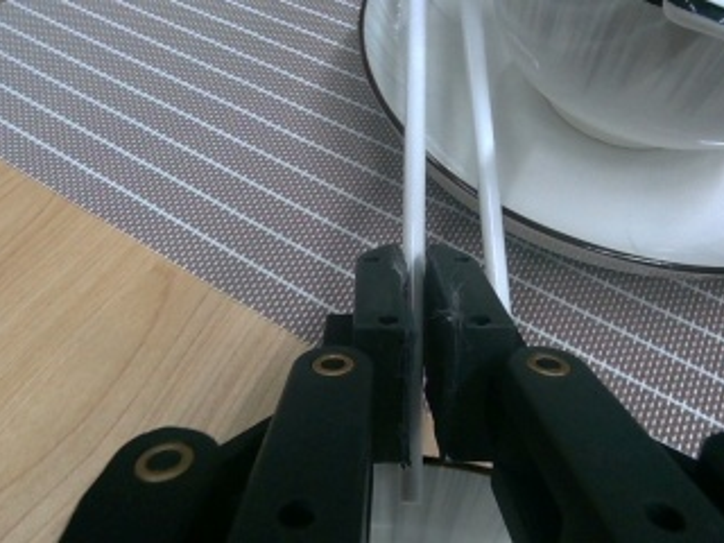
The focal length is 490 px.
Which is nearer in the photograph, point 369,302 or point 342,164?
point 369,302

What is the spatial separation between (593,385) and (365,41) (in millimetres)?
128

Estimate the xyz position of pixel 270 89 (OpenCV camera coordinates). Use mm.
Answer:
(-36, -71, 192)

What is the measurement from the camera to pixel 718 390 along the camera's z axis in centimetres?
13.5

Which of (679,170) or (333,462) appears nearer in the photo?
(333,462)

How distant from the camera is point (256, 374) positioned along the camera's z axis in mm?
138

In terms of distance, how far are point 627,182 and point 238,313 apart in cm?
13.0

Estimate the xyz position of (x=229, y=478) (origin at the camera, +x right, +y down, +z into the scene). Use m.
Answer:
(-0.017, 0.026, 0.062)

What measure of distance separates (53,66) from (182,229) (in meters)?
0.104

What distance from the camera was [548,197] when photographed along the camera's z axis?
15.5 cm

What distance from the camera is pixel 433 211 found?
163mm

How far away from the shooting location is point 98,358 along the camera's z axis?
141 mm

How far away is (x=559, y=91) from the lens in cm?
13.6

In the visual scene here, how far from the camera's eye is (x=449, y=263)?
0.099 meters

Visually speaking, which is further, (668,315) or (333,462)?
(668,315)

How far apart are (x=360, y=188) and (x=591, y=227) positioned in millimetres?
74

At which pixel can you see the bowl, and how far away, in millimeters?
(666, 69), 108 millimeters

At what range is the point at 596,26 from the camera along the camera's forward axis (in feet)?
0.364
